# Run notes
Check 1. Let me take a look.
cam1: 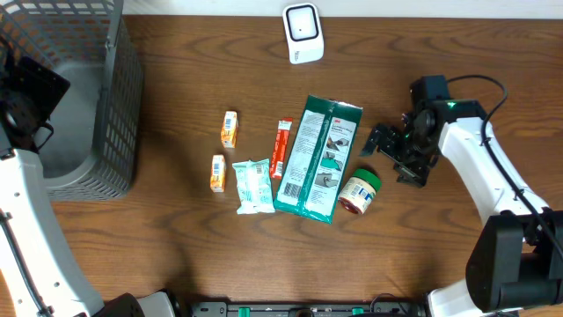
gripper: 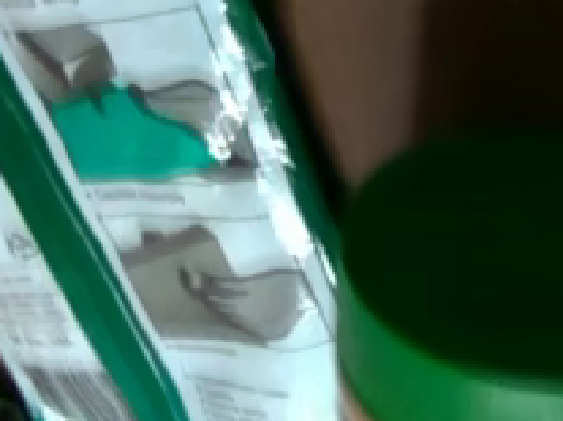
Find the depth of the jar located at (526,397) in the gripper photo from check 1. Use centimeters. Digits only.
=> 11.7
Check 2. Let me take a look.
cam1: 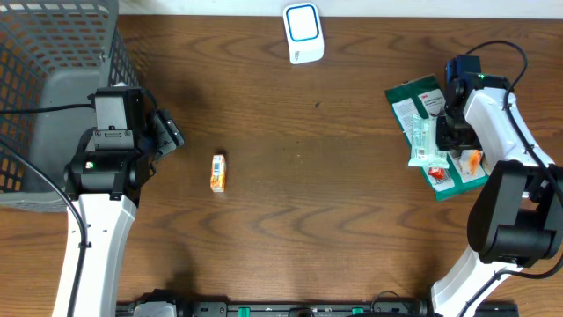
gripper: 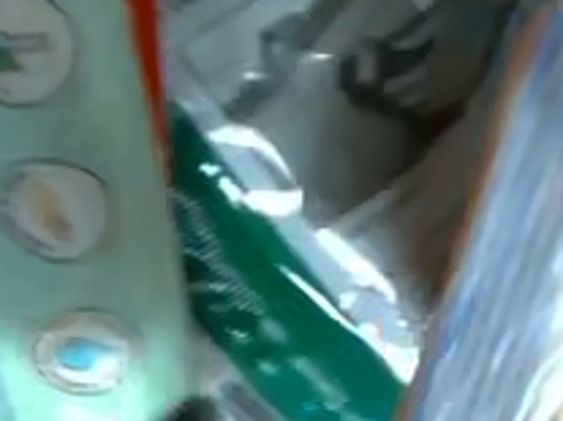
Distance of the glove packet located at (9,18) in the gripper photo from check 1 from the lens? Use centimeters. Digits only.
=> 19.3
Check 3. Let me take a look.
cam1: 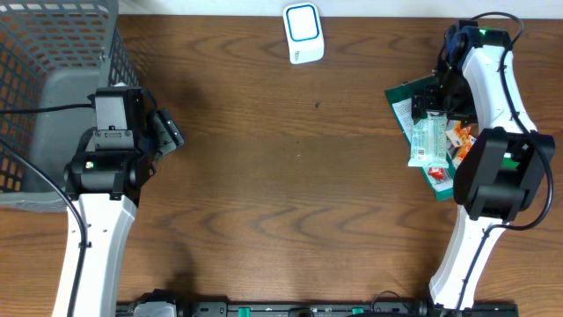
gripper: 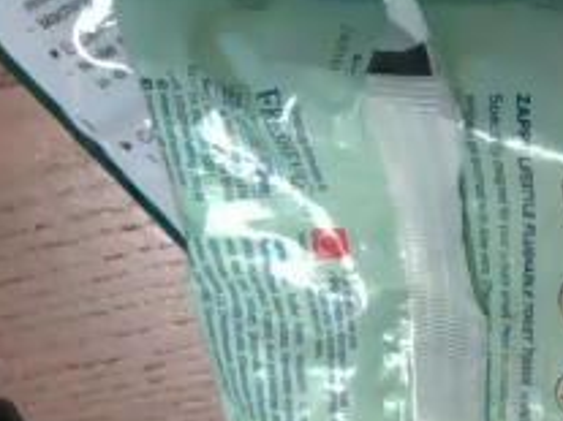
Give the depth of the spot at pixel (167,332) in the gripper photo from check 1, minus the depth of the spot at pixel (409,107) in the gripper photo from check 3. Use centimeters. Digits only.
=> 12.7
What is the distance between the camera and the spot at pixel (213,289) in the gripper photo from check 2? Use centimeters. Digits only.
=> 15.1
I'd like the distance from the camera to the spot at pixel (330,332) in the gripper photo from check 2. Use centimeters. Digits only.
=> 15.9
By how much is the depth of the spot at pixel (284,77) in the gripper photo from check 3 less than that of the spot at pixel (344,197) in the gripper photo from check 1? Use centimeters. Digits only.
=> 8.4
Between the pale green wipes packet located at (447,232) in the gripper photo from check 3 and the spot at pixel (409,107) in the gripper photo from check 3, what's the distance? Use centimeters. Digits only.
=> 2.0
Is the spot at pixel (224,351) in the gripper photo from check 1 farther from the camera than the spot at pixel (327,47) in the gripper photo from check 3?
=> yep
